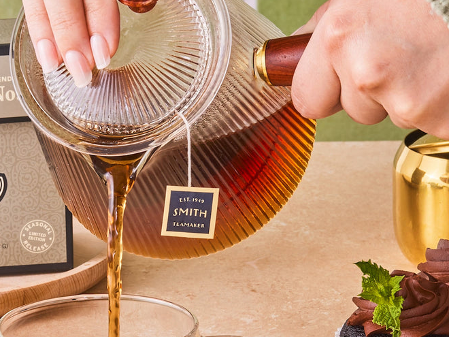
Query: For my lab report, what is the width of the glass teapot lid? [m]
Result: 0.090
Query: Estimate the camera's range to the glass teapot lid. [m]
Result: 0.699
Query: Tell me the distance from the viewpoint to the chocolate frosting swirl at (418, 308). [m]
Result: 0.683
